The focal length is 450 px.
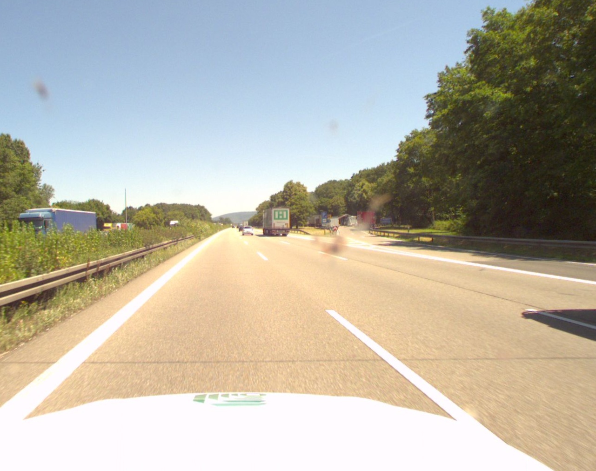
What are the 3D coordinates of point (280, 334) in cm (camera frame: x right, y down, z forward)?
(-30, 136, 638)

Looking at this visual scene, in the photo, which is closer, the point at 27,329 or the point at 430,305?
the point at 27,329

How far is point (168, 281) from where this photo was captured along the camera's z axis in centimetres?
1208

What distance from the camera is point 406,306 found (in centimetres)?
890

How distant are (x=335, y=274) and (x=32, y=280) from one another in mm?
9293

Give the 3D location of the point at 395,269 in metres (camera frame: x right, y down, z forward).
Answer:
(3.06, 1.10, 15.77)

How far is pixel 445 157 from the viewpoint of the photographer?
40029 millimetres

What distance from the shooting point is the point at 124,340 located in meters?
5.77

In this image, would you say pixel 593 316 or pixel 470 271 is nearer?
pixel 593 316

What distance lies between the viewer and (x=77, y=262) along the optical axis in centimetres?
988

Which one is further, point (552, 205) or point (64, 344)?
point (552, 205)

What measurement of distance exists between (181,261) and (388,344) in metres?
13.9

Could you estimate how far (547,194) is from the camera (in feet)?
110

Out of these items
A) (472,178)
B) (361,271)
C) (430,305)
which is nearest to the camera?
(430,305)

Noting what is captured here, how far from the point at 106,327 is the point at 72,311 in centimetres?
154

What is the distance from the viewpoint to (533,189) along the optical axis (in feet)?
98.9

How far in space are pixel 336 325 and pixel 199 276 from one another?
23.3ft

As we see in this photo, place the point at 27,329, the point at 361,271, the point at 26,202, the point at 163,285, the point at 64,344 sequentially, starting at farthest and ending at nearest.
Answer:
the point at 26,202 → the point at 361,271 → the point at 163,285 → the point at 27,329 → the point at 64,344

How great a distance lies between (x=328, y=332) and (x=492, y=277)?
337 inches

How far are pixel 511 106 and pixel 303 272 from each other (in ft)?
71.6

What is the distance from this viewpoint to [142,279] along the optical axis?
41.1ft

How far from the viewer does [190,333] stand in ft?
20.7

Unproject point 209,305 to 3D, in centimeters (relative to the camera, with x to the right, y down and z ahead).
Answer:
(-175, 132, 847)
